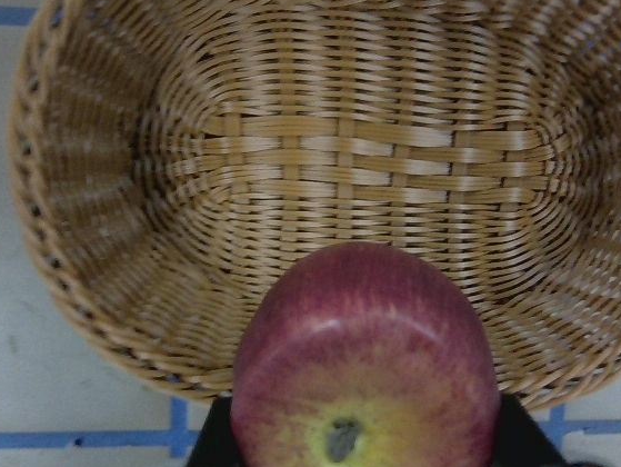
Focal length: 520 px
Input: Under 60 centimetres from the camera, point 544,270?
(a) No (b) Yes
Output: b
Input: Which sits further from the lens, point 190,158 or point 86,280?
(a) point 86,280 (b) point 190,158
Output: b
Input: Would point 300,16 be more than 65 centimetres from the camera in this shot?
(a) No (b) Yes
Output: a
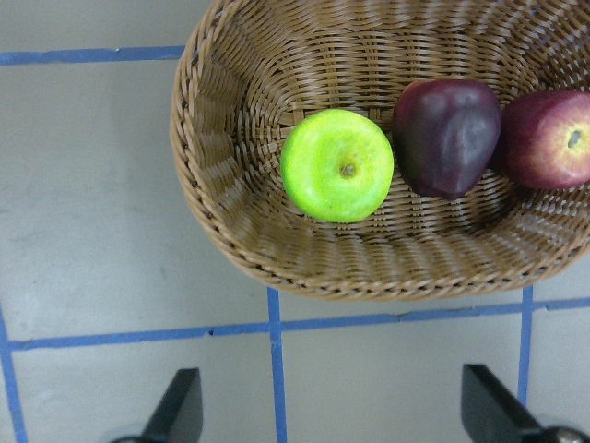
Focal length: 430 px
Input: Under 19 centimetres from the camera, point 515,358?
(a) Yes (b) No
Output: b
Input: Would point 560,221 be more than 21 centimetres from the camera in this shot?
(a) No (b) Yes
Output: b
